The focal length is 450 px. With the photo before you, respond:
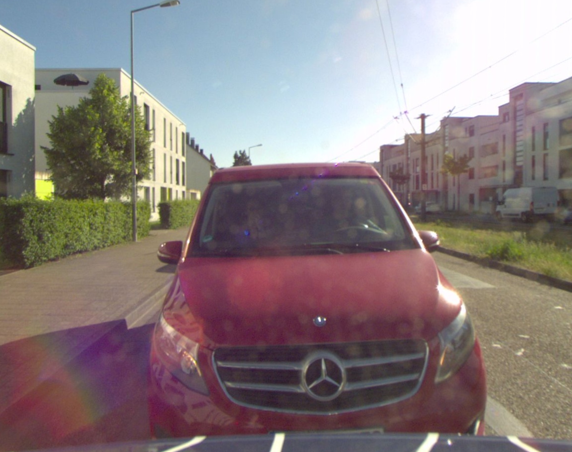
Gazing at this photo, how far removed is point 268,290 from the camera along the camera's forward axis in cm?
267

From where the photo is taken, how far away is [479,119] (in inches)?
2291

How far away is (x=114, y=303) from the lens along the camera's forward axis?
730cm

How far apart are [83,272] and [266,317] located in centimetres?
882

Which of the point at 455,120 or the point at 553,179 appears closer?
the point at 553,179

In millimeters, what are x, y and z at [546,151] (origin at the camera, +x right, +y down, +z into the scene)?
(24139, -6944, 42233)

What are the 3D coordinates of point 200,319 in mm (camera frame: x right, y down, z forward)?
(-472, 507, 2485)

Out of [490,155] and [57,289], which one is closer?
[57,289]

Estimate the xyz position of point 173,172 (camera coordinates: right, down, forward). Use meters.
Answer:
(-9.80, -4.70, 38.90)

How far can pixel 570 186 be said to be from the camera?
3901 cm

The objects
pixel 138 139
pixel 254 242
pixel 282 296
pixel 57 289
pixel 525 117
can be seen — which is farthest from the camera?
pixel 525 117

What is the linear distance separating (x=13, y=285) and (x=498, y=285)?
29.2 ft

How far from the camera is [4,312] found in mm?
6562

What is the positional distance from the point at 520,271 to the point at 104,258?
10.1 m

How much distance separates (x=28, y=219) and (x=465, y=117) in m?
63.4

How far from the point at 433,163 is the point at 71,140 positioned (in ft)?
205

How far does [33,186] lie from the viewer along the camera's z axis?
53.8ft

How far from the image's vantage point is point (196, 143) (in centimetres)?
7057

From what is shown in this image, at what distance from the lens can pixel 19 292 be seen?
783 cm

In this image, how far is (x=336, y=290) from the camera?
2.66 m

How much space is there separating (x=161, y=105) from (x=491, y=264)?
29890 mm

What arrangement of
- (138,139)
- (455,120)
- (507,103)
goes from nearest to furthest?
(138,139), (507,103), (455,120)

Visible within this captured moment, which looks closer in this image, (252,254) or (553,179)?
(252,254)
